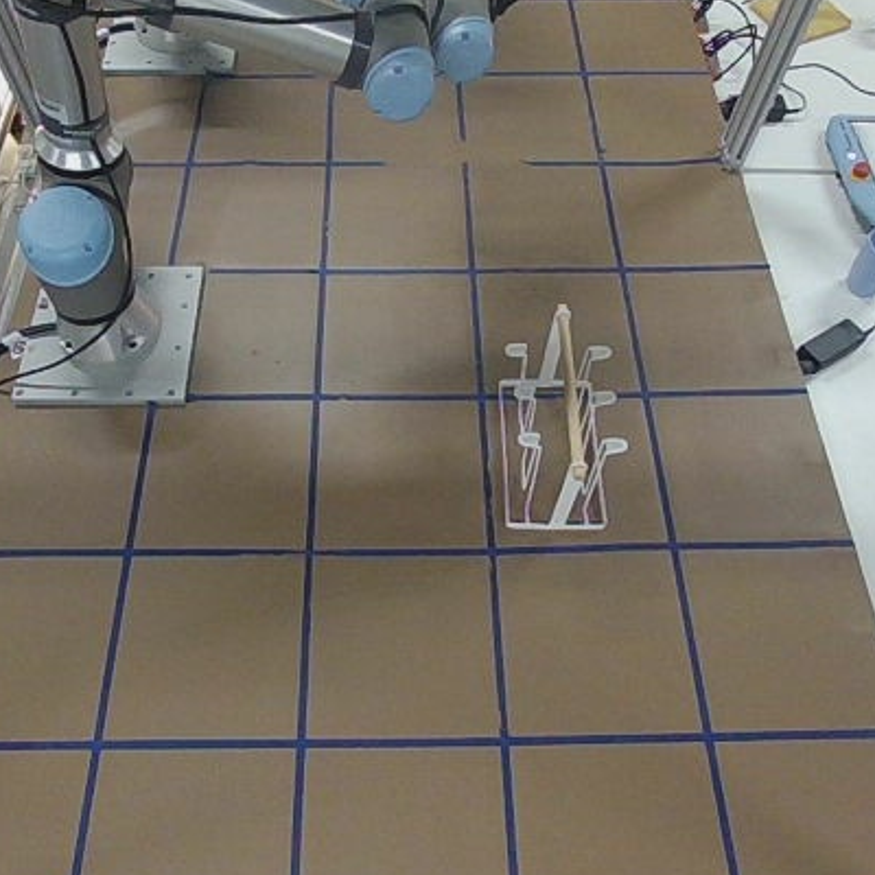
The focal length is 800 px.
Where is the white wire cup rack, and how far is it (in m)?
(554, 451), 1.132 m
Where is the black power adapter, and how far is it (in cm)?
(810, 355), 127.0 cm
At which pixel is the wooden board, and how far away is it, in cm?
(830, 18), 172.3 cm
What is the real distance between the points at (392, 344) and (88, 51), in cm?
55.3
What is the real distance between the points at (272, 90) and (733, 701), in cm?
128.5
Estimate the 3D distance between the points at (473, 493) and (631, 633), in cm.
27.1
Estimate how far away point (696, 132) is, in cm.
145.0
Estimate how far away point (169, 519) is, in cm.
108.7
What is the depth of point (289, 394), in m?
1.184
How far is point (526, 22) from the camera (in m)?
1.624
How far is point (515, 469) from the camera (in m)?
1.114
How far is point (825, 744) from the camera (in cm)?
93.8
